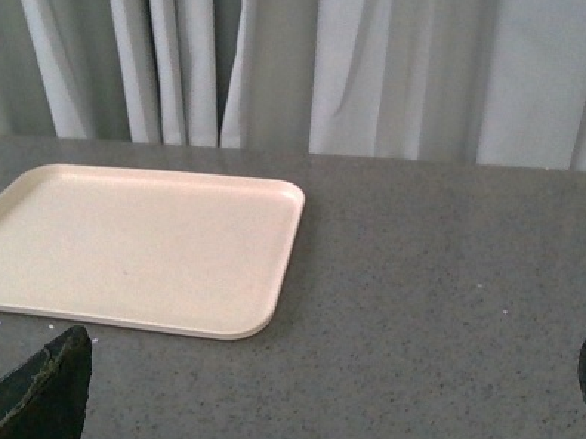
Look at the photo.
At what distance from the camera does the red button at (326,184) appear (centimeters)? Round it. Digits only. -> No red button in this image
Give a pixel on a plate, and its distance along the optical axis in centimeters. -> (116,247), 54 centimetres
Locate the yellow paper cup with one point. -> Not in frame
